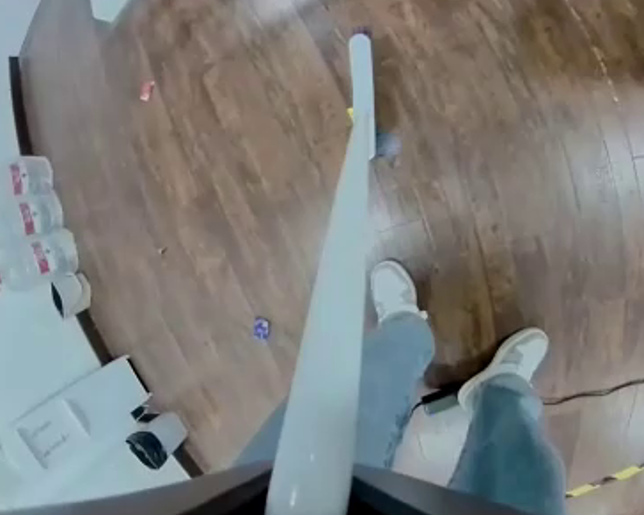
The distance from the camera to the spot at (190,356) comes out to 1.038m.
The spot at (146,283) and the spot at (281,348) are 0.701m apart.
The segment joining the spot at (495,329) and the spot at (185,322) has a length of 1.080m.
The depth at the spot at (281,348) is 0.830m.
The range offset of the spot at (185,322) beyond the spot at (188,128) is 0.211m.
